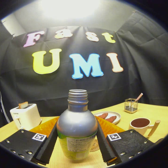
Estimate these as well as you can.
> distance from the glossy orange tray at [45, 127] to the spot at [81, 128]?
around 5.6 cm
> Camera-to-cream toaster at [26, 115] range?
around 25.8 cm
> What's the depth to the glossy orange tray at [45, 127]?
around 8.7 cm
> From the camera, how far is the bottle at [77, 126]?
around 8.4 cm
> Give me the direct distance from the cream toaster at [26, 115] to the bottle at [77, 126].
around 33.6 cm
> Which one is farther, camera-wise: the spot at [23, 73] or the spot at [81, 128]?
the spot at [23, 73]
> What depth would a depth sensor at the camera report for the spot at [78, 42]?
around 74.4 cm
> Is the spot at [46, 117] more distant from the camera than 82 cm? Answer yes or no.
no
